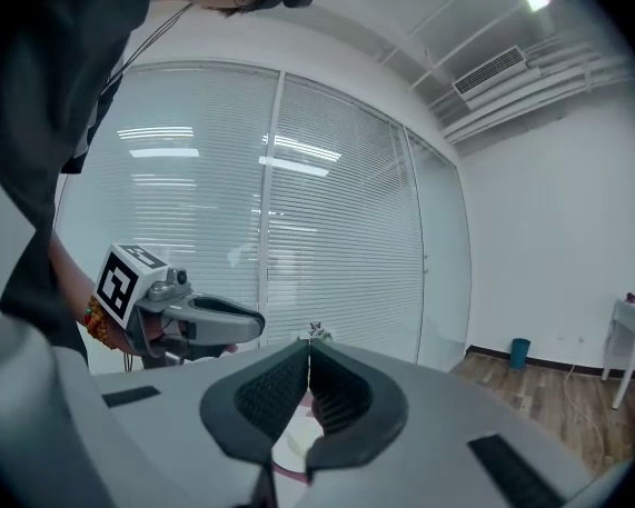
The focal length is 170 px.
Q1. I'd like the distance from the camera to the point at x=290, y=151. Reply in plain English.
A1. About 779 mm.

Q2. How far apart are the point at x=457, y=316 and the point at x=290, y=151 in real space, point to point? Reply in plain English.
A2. 2016 mm

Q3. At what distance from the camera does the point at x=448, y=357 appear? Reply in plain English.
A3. 1274 mm from the camera.

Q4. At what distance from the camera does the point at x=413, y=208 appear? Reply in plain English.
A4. Close to 1135 mm.

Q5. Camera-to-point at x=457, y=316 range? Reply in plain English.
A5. 1355 mm.

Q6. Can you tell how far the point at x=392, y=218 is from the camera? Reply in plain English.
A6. 1021 mm.

